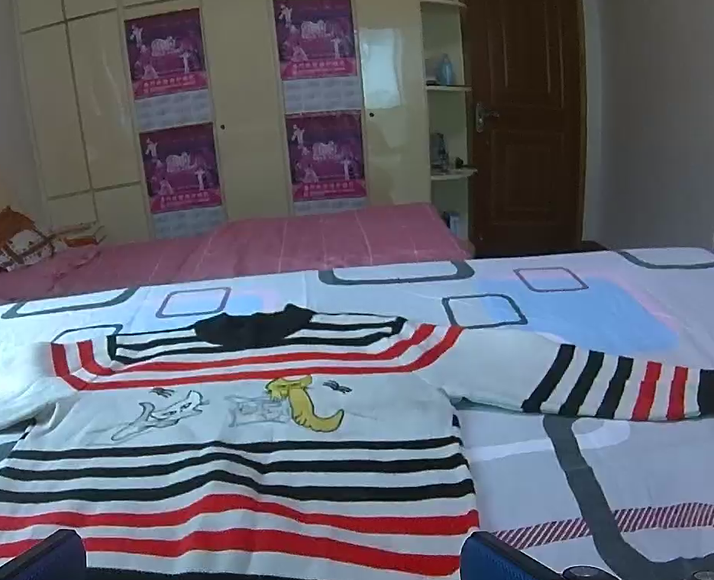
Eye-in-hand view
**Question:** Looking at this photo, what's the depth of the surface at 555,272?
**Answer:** ~3.0 feet

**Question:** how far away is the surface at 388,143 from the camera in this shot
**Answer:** ~9.5 feet

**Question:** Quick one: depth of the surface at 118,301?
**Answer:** ~2.8 feet

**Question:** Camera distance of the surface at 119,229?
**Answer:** ~9.2 feet

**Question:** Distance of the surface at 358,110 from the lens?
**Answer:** ~9.2 feet

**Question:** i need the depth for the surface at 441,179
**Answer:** ~10.1 feet

